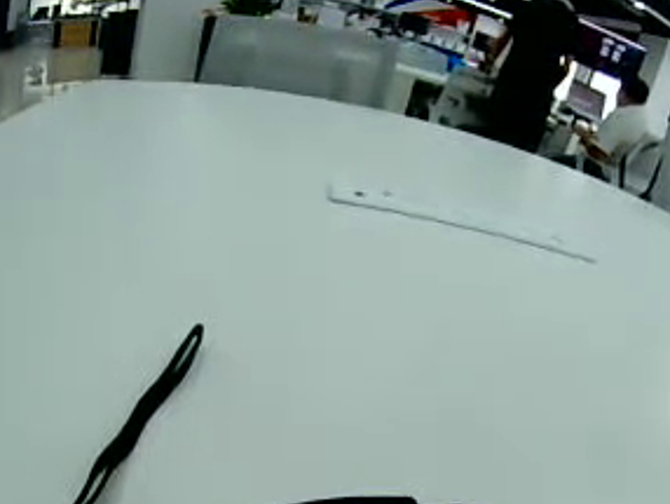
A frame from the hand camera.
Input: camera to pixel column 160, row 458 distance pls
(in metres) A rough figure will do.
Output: About 0.17 m.
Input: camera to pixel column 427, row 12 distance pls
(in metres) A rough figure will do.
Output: About 5.98 m.
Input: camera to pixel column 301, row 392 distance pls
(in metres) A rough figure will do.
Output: About 0.22 m.
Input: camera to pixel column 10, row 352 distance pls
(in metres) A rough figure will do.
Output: About 0.20 m.
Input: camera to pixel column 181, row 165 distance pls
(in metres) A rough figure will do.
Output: About 0.46 m.
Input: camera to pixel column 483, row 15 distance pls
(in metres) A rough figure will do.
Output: About 5.91 m.
